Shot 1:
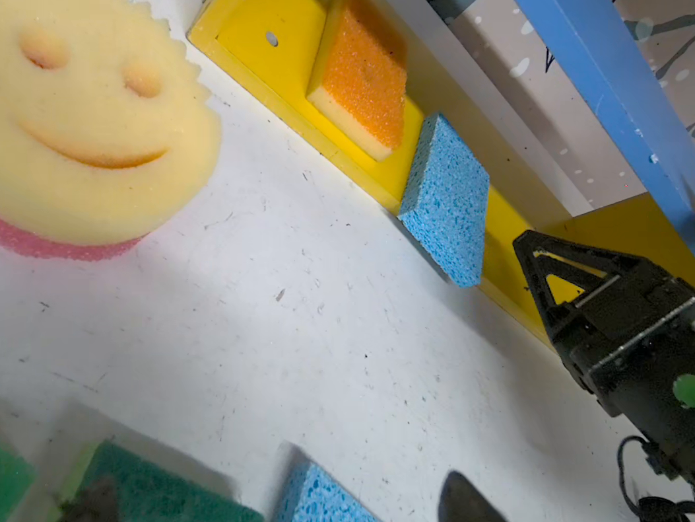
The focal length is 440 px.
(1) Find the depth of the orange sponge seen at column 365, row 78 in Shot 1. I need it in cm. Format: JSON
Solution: {"estimate_cm": 30}
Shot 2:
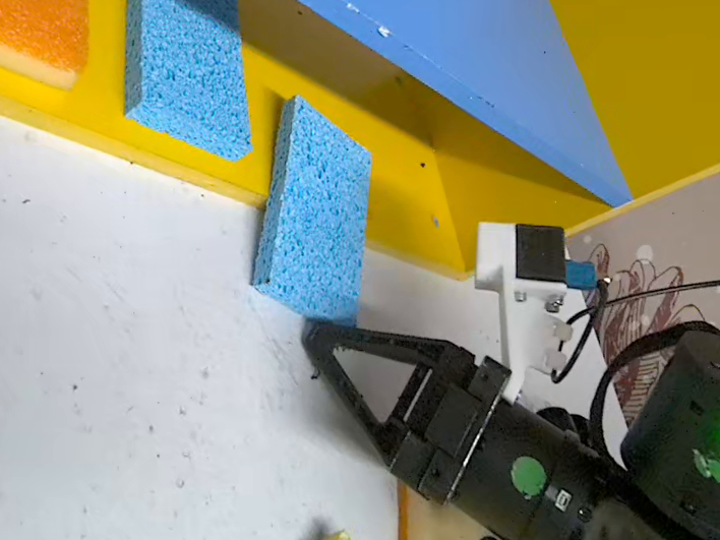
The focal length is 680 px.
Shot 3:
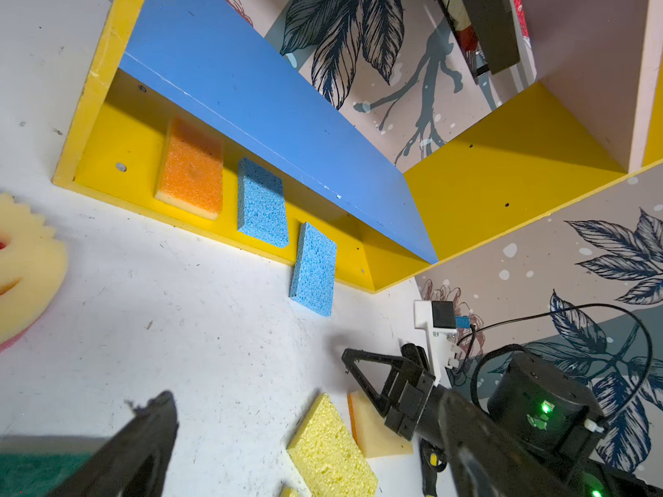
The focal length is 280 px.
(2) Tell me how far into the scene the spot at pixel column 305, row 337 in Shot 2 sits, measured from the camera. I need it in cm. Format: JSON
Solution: {"estimate_cm": 40}
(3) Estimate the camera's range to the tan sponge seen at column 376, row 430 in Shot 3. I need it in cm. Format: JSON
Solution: {"estimate_cm": 38}
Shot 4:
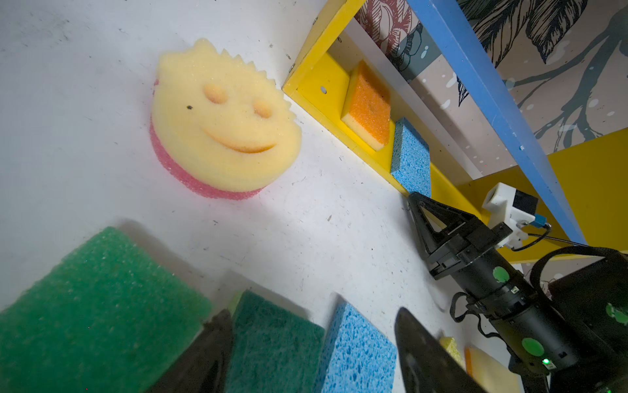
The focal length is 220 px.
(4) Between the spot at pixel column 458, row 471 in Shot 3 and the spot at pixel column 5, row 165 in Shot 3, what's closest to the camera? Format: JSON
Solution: {"estimate": "spot at pixel column 458, row 471 in Shot 3"}
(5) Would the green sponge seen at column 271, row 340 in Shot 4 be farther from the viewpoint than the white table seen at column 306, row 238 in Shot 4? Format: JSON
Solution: {"estimate": false}
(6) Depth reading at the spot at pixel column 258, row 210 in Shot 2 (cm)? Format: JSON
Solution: {"estimate_cm": 41}
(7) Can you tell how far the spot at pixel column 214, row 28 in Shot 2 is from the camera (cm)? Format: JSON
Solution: {"estimate_cm": 39}
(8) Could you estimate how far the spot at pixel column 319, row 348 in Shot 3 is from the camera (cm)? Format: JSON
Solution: {"estimate_cm": 40}
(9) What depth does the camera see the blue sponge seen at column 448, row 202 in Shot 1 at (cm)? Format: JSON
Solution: {"estimate_cm": 34}
